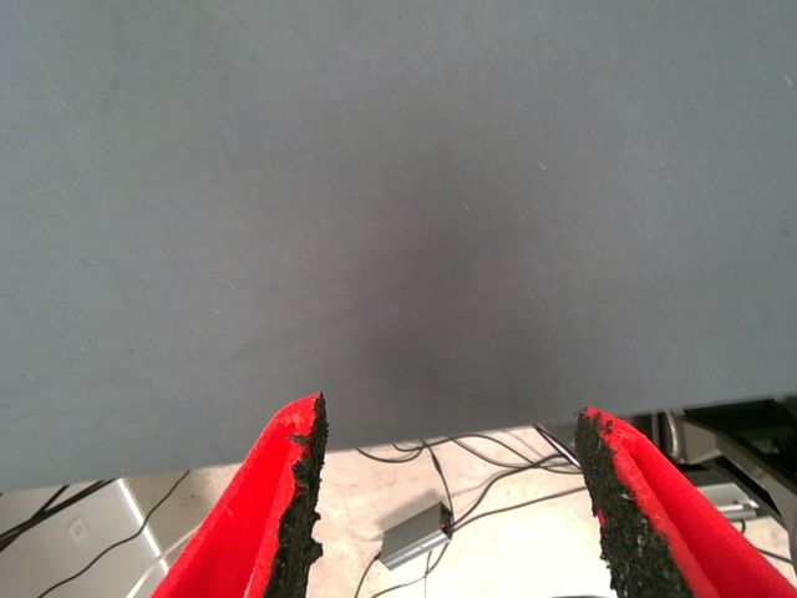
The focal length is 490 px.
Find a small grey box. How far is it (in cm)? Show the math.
Position in the image: (415, 537)
Edges: (378, 556), (452, 516)
Apparent span = √((452 - 378)² + (556 - 516)²) = 84 px
Physical span ≈ 25.1 cm
Depth = focal length × physical span / apparent span = 490 × 25.1 / 84 = 146.4 cm
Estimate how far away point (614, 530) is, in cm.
8.0
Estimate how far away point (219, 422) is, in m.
0.221
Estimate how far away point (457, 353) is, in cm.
20.0
